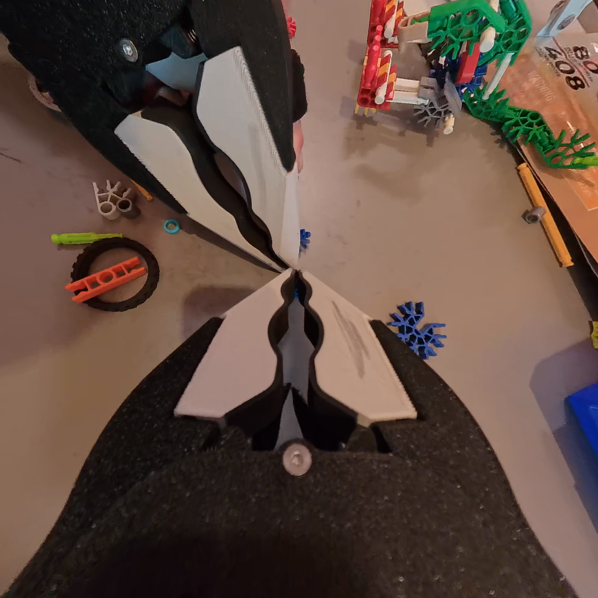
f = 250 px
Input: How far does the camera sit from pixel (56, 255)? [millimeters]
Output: 149
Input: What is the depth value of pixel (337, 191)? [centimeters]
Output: 18.0
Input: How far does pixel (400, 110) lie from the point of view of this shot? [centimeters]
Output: 20.0
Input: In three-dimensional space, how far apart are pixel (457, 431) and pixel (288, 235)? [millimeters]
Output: 108
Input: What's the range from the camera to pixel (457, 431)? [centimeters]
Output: 6.0
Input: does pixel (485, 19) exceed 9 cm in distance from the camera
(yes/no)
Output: Yes.
